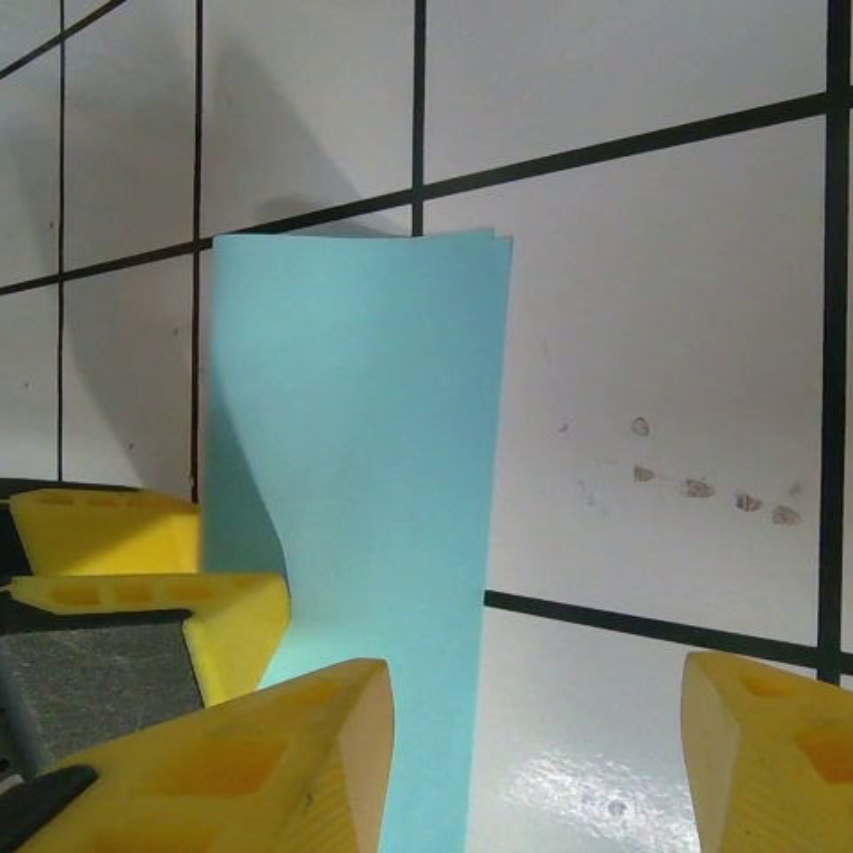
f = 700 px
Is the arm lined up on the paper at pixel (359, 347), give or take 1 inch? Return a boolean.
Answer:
False
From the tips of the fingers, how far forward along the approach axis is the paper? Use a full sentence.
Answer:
Projected onto the approach axis, the distance from the fingertips to the paper comes to 4.5 inches.
